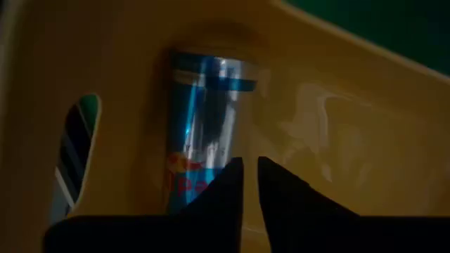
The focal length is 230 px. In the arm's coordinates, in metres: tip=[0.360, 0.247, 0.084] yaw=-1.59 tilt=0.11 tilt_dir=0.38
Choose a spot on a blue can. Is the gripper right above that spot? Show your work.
Blue can: pixel (204, 133)
Going straight down, the gripper lands at: (244, 134)
Gap right in the image ≈ -0.025 m
Gap up in the image ≈ 0.010 m
Image right, in the arm's axes = (cos(yaw), sin(yaw)) = (cos(-1.59), sin(-1.59)) = (-0.019, -1.000)
Image up, in the arm's axes = (-sin(yaw), cos(yaw)) = (1.000, -0.019)
Move = gap right · image right + gap up · image up = -0.025 · (-0.019, -1.000) + 0.010 · (1.000, -0.019) = (0.010, 0.025) m
Goal = tip + move = (0.360, 0.247) + (0.010, 0.025) = (0.370, 0.272) m
Distance to move = √(0.010² + 0.025²) = 0.027 m
Lined up (within 0.02 m)? 0.027 ≥ 0.02, so no
